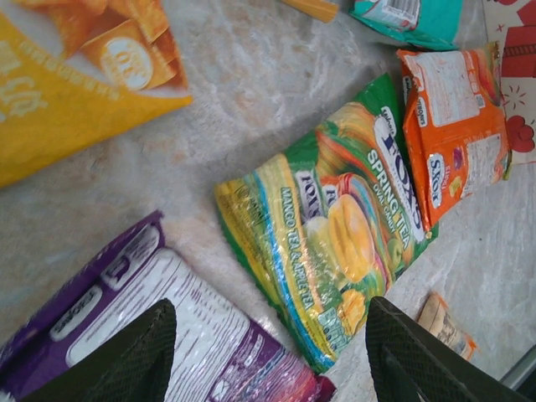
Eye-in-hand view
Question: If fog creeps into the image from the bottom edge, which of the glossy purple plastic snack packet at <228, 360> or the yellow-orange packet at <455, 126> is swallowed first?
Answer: The glossy purple plastic snack packet.

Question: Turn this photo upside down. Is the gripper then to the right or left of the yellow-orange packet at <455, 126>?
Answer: Right.

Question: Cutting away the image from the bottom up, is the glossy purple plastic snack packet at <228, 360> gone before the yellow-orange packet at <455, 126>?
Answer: Yes.

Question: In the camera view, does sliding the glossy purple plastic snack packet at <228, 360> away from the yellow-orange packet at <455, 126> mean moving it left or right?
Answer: Left.

